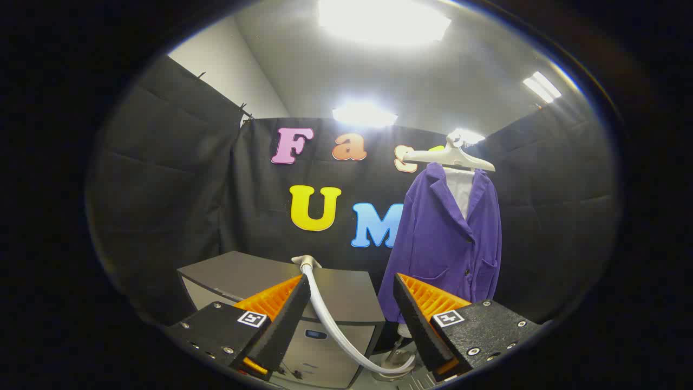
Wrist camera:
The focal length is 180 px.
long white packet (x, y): Not found.
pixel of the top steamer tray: Top steamer tray not found.
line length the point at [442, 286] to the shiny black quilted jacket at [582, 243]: No shiny black quilted jacket in view.
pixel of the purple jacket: [447, 238]
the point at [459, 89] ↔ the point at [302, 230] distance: 110.3 inches.
